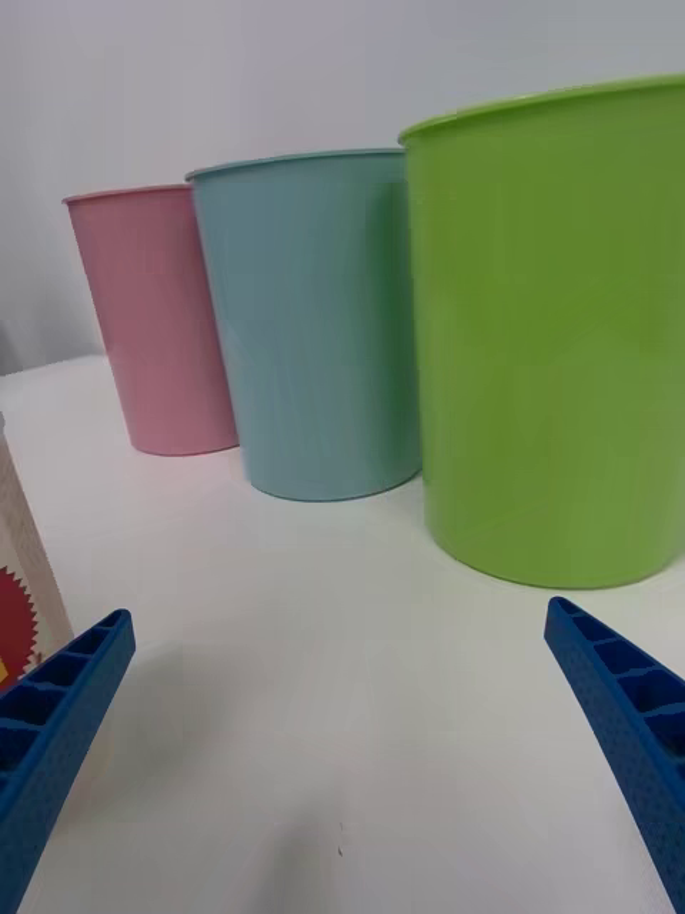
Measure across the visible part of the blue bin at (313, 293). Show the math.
Physical size ≈ 22.1 cm
Edges: (295, 155), (325, 500)
Apparent size = √((325 - 295)² + (500 - 155)²) = 346 px
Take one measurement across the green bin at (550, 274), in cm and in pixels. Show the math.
Physical size ≈ 22.0 cm
Edges: (543, 94), (543, 584)
Apparent size = 584 - 94 = 490 px
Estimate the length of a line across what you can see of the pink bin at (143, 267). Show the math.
Physical size ≈ 22.1 cm
Edges: (126, 190), (176, 455)
Apparent size = √((176 - 126)² + (455 - 190)²) = 270 px
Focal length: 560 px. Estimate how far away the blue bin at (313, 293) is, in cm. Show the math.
Distance = focal length × physical size / apparent size = 560 × 22.1 / 346 = 35.8 cm
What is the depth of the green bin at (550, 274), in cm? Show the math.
Distance = focal length × physical size / apparent size = 560 × 22.0 / 490 = 25.1 cm
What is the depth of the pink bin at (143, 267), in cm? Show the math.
Distance = focal length × physical size / apparent size = 560 × 22.1 / 270 = 45.8 cm
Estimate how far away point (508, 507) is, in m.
0.282
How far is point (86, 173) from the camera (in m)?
0.850
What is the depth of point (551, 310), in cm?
23.7
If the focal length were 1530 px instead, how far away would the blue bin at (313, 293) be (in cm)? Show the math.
Distance = focal length × physical size / apparent size = 1530 × 22.1 / 346 = 97.7 cm
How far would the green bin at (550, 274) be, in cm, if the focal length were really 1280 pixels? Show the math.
Distance = focal length × physical size / apparent size = 1280 × 22.0 / 490 = 57.5 cm
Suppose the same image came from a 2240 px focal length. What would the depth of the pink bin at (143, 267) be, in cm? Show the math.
Distance = focal length × physical size / apparent size = 2240 × 22.1 / 270 = 183.3 cm
